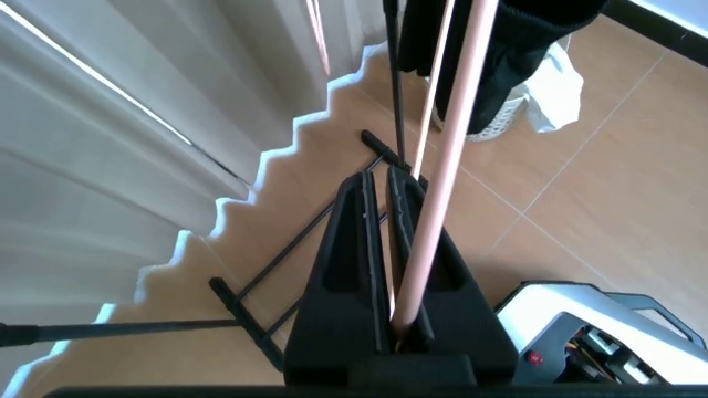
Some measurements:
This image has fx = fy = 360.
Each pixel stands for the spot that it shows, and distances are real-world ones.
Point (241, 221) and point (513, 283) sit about 100 cm from each other.
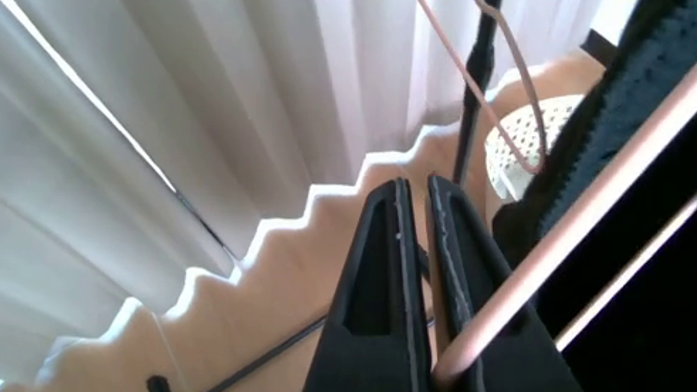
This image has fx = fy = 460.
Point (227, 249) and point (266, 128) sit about 41 cm from each other.
